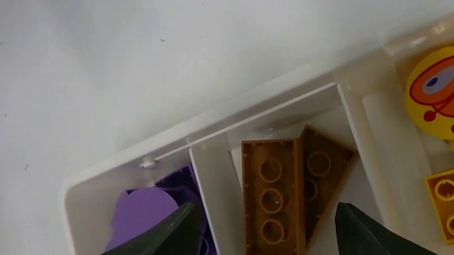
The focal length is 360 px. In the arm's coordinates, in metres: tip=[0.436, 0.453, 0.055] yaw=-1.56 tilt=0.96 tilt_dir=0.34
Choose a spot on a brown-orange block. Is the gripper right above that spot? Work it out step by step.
Brown-orange block: pixel (272, 162)
Spot straight below the gripper: (297, 202)
Error right in the image ≈ -0.014 m
Error up in the image ≈ 0.020 m
Image right, in the arm's axes = (cos(yaw), sin(yaw)) = (cos(-1.56), sin(-1.56)) = (0.011, -1.000)
Image up, in the arm's axes = (-sin(yaw), cos(yaw)) = (1.000, 0.011)
Move = error right · image right + error up · image up = -0.014 · (0.011, -1.000) + 0.020 · (1.000, 0.011) = (0.020, 0.014) m
New position = tip + move = (0.436, 0.453) + (0.020, 0.014) = (0.456, 0.467) m
Length of the move = √(0.020² + 0.014²) = 0.024 m
Lined up (within 0.02 m)? 0.024 ≥ 0.02, so no
